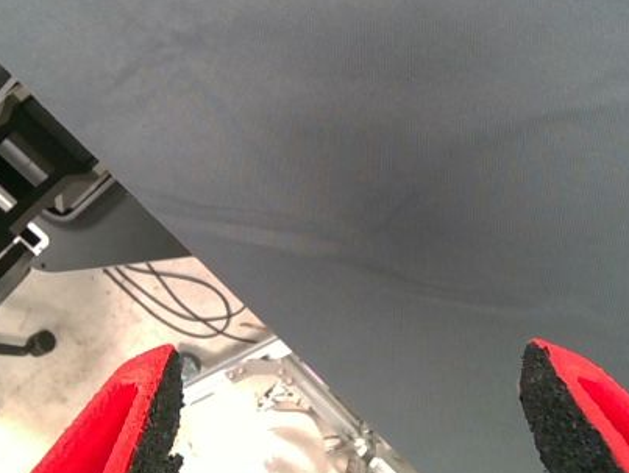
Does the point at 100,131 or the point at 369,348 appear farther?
the point at 369,348

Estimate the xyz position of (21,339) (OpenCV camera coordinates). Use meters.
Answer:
(-0.808, 0.283, 1.630)

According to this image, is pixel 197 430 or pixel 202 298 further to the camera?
pixel 197 430

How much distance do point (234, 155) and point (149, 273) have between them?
1.27m

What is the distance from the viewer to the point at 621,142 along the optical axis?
0.23 meters

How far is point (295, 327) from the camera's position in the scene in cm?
29.5

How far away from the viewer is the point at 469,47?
0.22 m

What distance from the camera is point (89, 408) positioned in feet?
0.27

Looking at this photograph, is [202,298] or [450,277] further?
[202,298]

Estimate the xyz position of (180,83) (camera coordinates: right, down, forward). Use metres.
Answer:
(-0.054, -0.062, 0.239)

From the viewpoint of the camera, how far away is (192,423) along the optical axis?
163.8cm

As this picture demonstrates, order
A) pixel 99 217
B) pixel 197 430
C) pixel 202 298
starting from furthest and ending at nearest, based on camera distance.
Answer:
pixel 197 430
pixel 202 298
pixel 99 217

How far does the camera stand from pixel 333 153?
0.813 ft

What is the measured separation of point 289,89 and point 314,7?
1.30 inches

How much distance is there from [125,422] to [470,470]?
294mm

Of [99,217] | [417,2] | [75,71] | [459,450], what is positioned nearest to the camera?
[417,2]

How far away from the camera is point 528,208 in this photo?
251 mm

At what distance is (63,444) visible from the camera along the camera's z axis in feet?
0.24

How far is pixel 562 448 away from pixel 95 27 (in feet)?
0.72

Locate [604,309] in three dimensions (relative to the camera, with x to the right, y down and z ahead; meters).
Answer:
(0.129, 0.033, 0.272)

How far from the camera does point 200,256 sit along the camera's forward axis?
0.919ft

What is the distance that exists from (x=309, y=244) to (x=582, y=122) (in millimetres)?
121

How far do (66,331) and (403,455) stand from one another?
1.46 meters
